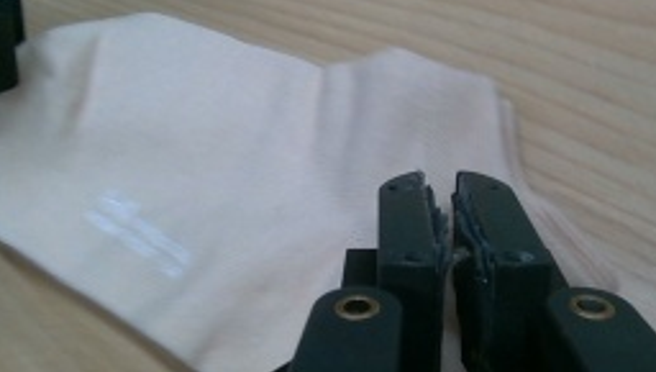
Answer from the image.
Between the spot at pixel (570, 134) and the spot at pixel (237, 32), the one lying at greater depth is the spot at pixel (237, 32).
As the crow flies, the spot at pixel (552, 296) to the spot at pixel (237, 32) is 155 mm.
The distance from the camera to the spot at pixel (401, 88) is 147 mm.
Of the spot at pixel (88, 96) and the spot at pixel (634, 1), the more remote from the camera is the spot at pixel (88, 96).
